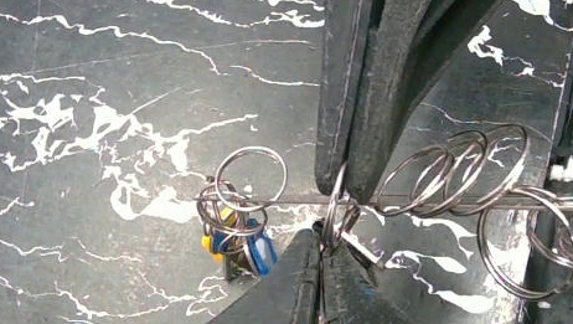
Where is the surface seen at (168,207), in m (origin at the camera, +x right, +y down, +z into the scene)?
(-0.062, 0.024, 0.289)

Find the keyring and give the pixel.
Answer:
(458,169)

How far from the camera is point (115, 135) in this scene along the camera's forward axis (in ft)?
1.022

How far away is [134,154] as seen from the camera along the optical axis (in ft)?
1.000

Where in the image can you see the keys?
(235, 248)

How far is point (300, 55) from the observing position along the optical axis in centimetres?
31.5

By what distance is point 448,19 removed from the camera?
143 millimetres

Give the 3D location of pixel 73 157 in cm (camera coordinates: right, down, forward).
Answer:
(-11.8, -0.2, 31.0)

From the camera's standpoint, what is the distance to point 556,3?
0.304 metres

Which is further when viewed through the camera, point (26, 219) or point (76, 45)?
point (76, 45)

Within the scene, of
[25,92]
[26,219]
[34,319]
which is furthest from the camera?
[25,92]

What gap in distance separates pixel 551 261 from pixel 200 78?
0.703 ft

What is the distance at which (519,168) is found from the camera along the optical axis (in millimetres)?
260

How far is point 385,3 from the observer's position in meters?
0.108

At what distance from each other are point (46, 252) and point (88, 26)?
0.472 ft

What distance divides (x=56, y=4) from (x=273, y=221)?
0.209 meters

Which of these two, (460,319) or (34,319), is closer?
(460,319)

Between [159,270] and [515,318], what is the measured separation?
17.5cm

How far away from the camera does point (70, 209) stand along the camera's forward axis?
0.974 feet
